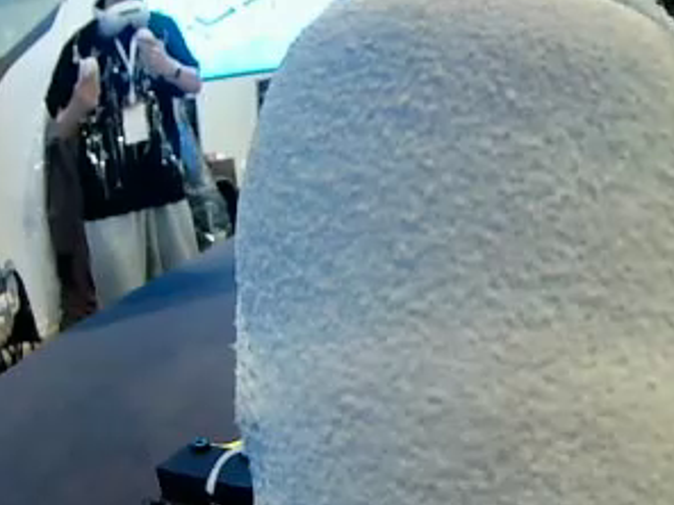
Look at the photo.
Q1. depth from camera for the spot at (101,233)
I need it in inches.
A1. 53

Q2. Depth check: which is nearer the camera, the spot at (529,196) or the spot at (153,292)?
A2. spot at (529,196)

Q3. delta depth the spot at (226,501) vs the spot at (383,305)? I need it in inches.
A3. 1

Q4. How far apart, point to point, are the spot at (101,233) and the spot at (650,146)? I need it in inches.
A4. 60

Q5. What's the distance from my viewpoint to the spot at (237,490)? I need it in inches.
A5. 3

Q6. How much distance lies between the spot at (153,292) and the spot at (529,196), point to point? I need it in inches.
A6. 17

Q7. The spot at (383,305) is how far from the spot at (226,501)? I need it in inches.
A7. 2

